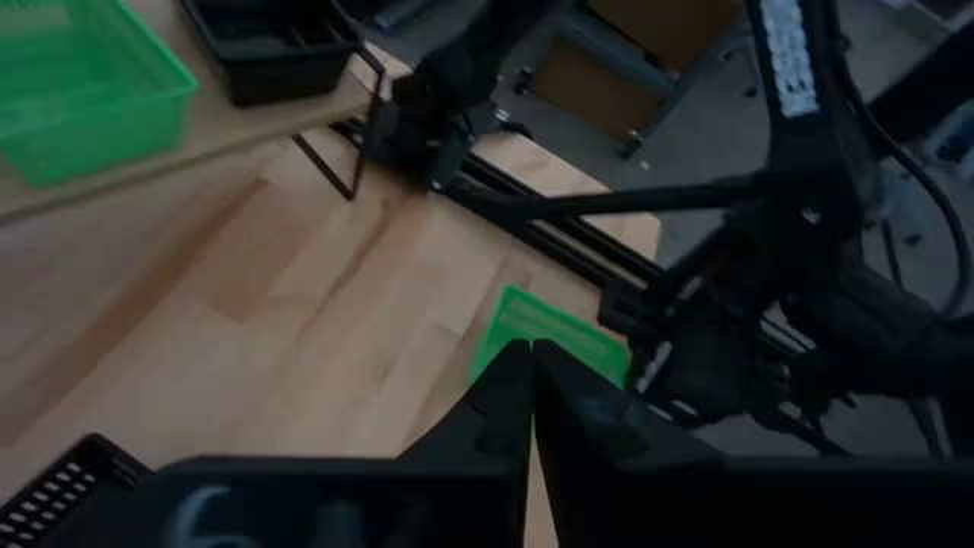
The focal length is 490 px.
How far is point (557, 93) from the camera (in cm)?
228.3
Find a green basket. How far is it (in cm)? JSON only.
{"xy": [96, 82], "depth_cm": 37.1}
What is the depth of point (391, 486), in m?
0.034
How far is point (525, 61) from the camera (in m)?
2.280
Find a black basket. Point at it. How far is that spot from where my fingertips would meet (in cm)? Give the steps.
Where the fingertips would meet: pixel (536, 365), depth ≈ 11.0 cm
Black basket: pixel (279, 35), depth ≈ 45.0 cm
Ahead = object depth - fingertip depth = 45.0 - 11.0 = 34.0 cm
Right of the fingertips ≈ -20.5 cm
Down from the fingertips ≈ -24.3 cm
Total distance = √(ahead² + right² + down²) = √(34.0² + (-20.5)² + (-24.3)²) = 46.5 cm
